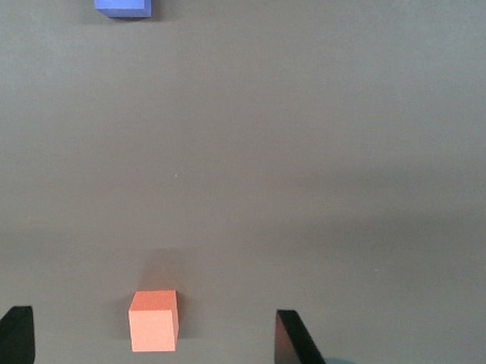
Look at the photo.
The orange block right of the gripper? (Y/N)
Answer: N
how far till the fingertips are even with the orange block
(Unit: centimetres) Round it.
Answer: The gripper's remaining advance to be level with the orange block is 39 cm.
